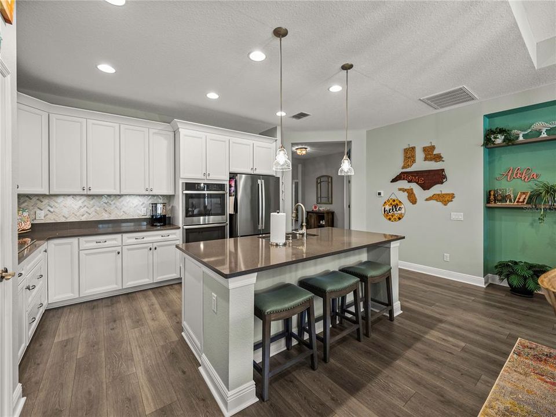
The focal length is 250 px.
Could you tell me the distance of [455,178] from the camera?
4082mm

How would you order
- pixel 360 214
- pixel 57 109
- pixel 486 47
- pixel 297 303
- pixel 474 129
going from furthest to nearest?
pixel 360 214
pixel 474 129
pixel 57 109
pixel 486 47
pixel 297 303

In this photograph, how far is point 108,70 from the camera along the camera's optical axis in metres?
2.79

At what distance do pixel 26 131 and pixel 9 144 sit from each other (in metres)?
2.10

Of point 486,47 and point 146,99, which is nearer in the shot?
point 486,47

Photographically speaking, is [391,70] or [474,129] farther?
[474,129]

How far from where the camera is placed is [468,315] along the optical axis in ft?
9.56

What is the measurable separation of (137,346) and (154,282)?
4.97ft

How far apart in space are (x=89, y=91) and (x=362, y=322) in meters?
4.46

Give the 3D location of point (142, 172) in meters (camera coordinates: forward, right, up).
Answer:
(3.87, -2.08, 0.55)

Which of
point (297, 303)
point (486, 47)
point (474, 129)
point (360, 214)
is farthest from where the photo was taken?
point (360, 214)

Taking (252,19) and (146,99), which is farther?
(146,99)

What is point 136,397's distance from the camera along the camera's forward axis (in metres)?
1.74

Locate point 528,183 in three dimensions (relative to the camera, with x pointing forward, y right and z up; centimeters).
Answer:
(359, 355, 36)

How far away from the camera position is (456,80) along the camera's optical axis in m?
3.07

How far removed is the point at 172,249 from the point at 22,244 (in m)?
1.69

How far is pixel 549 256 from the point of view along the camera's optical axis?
344 centimetres

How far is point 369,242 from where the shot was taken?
257 centimetres

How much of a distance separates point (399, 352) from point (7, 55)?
11.5ft

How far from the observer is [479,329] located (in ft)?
8.55

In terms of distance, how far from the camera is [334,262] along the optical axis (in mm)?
2709

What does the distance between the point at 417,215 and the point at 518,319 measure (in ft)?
6.79

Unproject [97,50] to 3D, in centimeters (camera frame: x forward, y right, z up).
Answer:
(242, -173, 151)
